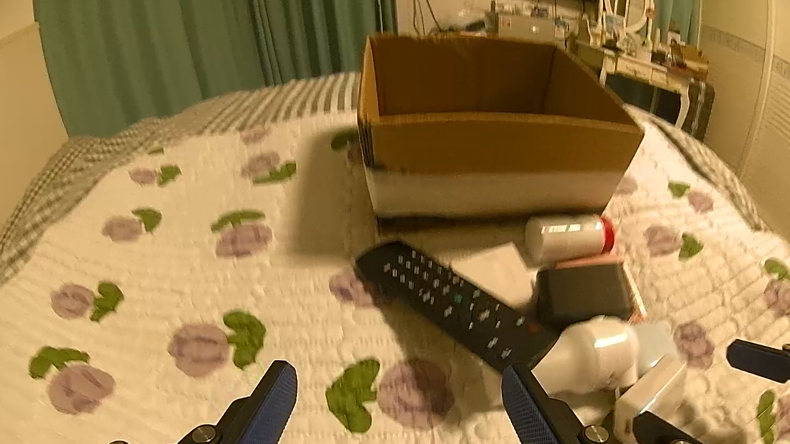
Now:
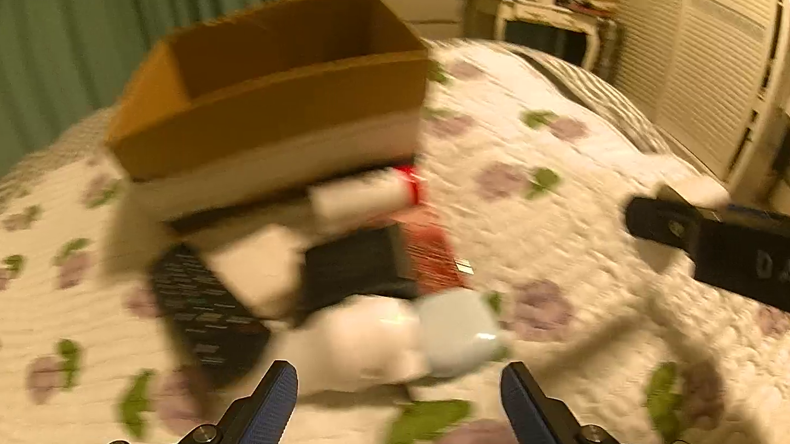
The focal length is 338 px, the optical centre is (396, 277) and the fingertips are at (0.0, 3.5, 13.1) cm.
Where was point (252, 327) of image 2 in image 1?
[534, 327]
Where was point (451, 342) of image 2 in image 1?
[652, 361]
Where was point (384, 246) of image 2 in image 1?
[614, 280]
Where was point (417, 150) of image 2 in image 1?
[607, 203]
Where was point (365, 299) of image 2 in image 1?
[608, 320]
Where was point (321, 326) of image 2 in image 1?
[579, 337]
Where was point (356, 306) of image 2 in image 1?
[605, 325]
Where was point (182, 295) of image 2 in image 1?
[435, 290]
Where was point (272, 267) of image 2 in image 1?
[513, 280]
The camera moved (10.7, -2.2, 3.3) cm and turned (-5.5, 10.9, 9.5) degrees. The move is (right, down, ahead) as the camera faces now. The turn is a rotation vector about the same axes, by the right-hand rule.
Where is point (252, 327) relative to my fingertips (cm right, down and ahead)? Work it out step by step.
In image 1: (534, 327)
Lens distortion: too large to triangulate
Estimated depth ≈ 14.4 cm
Right of the camera ≈ -6.6 cm
Down from the camera ≈ 2.3 cm
From the fingertips = (right, down, depth) − fingertips = (-6.6, 2.3, 14.4) − (0.0, 3.5, 13.1) = (-6.6, -1.2, 1.3) cm
Would the fingertips close on that exact spot? no
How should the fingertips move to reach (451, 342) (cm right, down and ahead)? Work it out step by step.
In image 1: (652, 361)
Lens distortion: too large to triangulate
Estimated depth ≈ 17.0 cm
Right of the camera = (x − centre x) × depth ÷ focal length = (451 − 396) × 17.0 ÷ 338 = 2.8 cm
Down from the camera = (y − centre y) × depth ÷ focal length = (342 − 277) × 17.0 ÷ 338 = 3.3 cm
From the fingertips = (right, down, depth) − fingertips = (2.8, 3.3, 17.0) − (0.0, 3.5, 13.1) = (2.8, -0.2, 3.9) cm
Would the fingertips close on that exact spot? no
